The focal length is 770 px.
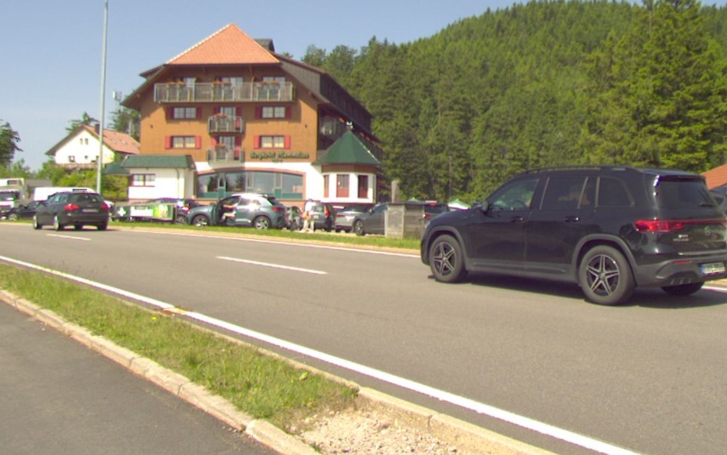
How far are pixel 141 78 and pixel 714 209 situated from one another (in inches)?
3039

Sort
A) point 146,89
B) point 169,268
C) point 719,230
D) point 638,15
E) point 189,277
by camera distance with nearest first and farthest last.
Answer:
point 719,230 → point 189,277 → point 169,268 → point 638,15 → point 146,89

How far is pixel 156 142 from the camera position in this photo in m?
77.9

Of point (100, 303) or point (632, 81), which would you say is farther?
point (632, 81)

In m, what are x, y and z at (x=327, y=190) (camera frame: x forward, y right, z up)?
(74.58, -3.44, 3.48)

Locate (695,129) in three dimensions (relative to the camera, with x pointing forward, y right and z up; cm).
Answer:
(5995, 2671, 766)

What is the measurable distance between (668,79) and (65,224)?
50084 mm

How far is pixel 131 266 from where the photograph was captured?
47.8 feet

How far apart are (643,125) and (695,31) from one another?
865 cm

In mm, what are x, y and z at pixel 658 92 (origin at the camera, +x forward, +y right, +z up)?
(67121, 26672, 11814)

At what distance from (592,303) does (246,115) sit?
6972 cm

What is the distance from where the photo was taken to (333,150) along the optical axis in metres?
75.1

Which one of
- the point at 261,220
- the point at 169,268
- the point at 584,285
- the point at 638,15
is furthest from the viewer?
the point at 638,15

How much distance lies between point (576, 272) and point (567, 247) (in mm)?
322

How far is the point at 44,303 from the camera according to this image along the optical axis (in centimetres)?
926

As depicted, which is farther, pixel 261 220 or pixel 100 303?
pixel 261 220

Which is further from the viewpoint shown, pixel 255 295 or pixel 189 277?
pixel 189 277

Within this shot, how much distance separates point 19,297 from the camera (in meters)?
9.73

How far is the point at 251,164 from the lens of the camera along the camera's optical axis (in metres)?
76.4

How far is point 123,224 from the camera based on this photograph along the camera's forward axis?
113 ft

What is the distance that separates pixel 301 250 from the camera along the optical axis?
60.7 ft

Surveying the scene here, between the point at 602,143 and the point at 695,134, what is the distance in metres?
7.31

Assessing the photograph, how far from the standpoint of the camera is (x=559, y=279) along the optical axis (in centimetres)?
958
